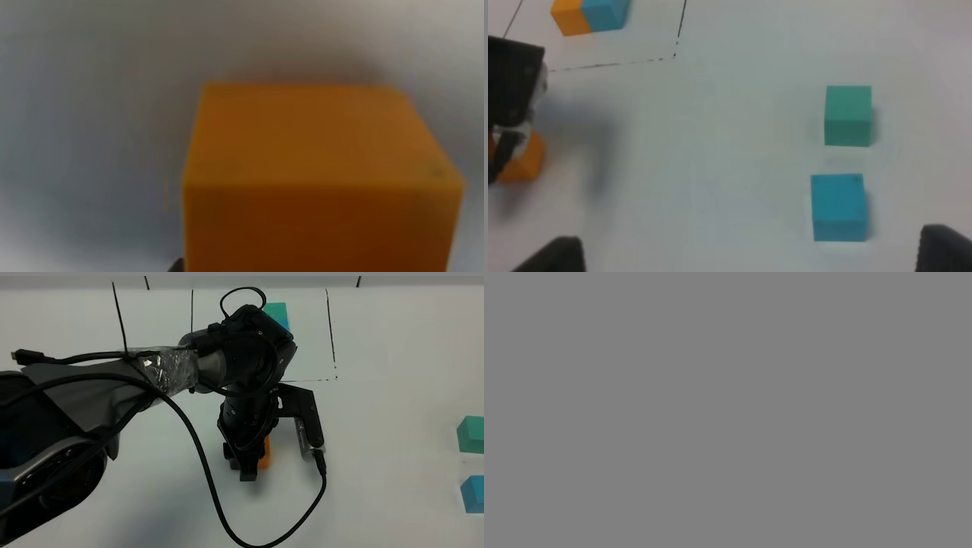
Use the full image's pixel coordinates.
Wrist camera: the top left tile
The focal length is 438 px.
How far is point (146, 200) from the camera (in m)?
0.123
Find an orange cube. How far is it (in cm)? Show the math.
Position in the image: (317, 214)
Endpoints: (184, 219), (456, 219)
Apparent span = 456 - 184 = 272 px
Physical span: about 4.0 cm
Distance = focal length * physical span / apparent span = 438 * 4.0 / 272 = 6.4 cm
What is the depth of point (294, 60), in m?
0.104
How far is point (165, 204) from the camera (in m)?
0.123
